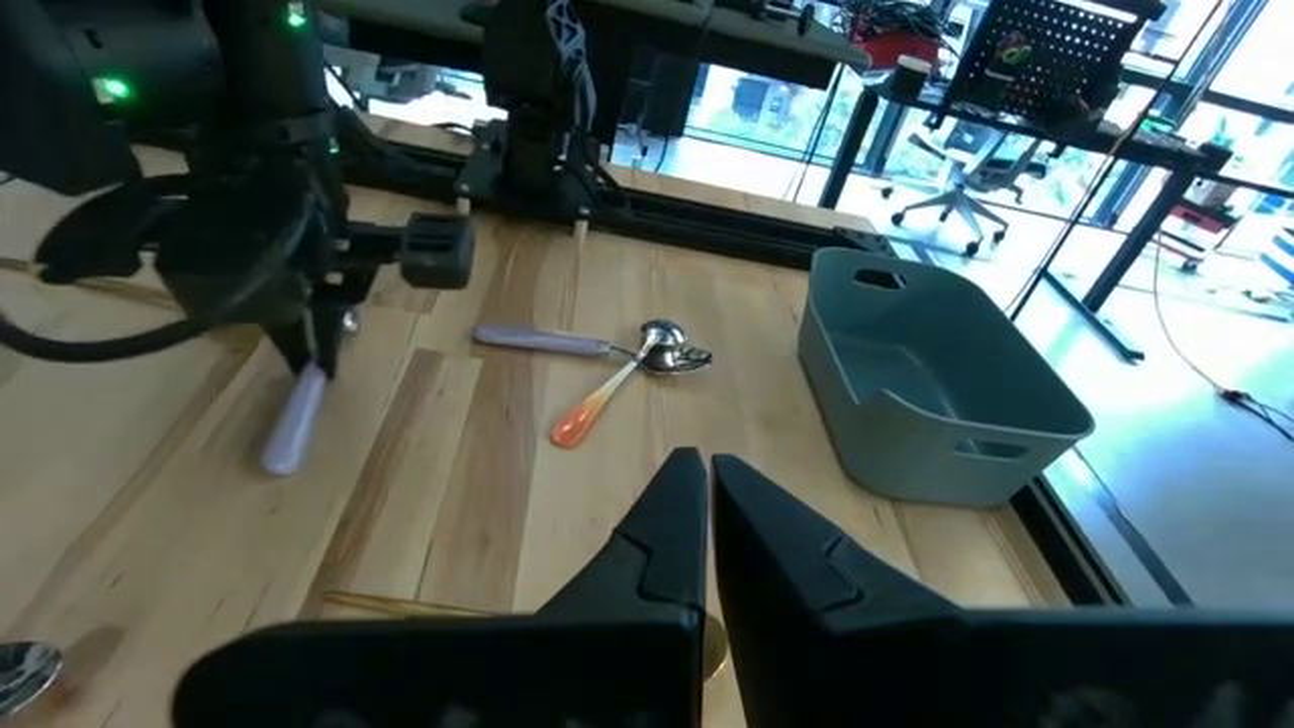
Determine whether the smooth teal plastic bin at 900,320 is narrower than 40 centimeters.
Yes
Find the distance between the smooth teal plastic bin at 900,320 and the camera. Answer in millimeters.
The smooth teal plastic bin at 900,320 sits about 553 millimeters away.
